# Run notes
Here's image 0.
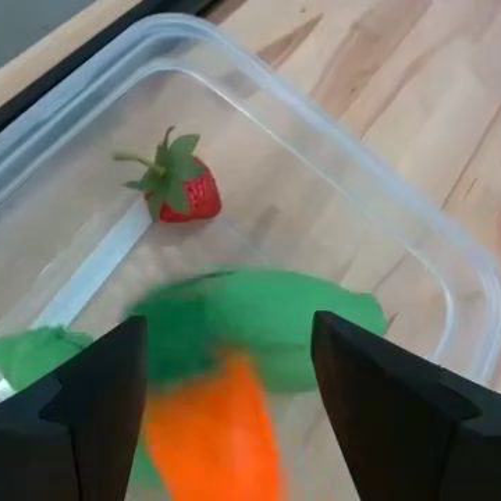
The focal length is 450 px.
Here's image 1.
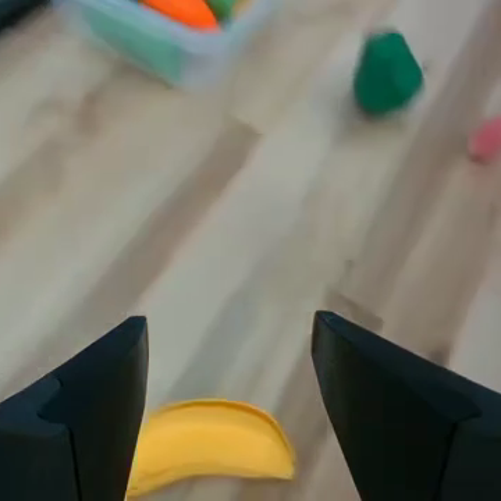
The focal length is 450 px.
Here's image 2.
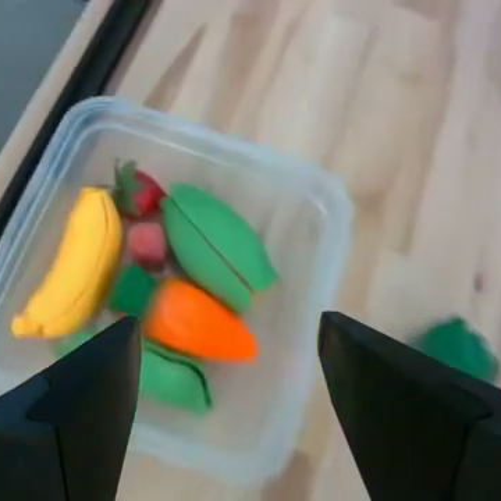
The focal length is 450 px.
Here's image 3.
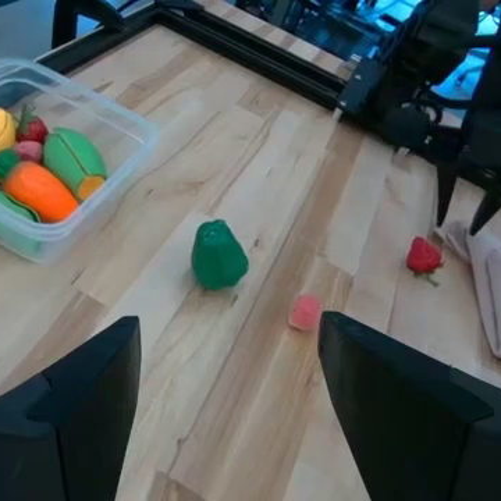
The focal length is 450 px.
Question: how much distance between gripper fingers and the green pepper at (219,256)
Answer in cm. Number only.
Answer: 26.0

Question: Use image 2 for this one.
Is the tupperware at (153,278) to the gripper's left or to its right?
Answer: left

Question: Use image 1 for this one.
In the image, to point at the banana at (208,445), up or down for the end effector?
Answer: down

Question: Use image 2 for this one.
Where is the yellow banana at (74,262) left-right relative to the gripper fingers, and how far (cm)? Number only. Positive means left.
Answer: +7.5

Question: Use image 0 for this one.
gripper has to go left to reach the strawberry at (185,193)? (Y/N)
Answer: Y

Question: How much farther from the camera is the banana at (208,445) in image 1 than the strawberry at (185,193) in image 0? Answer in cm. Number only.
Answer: 3.2

